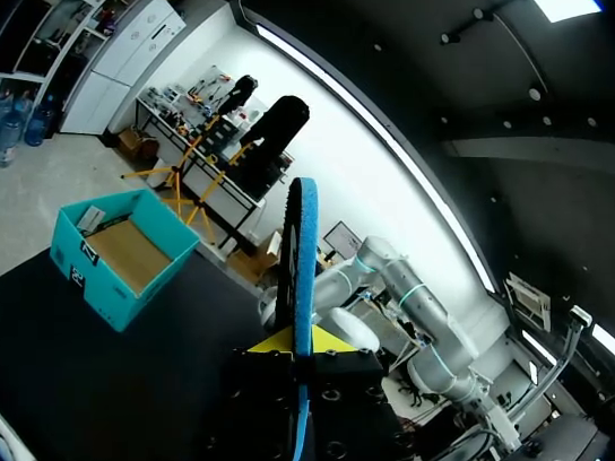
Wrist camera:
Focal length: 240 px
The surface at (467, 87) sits 1.81 meters from the camera.
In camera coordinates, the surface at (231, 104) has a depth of 2.20 meters.
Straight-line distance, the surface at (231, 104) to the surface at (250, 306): 2.15 meters.
